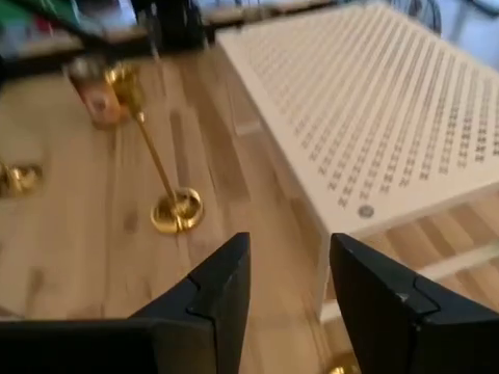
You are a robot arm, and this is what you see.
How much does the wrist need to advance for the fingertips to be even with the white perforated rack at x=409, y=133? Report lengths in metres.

0.170 metres

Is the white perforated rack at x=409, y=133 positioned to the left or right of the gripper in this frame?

Right

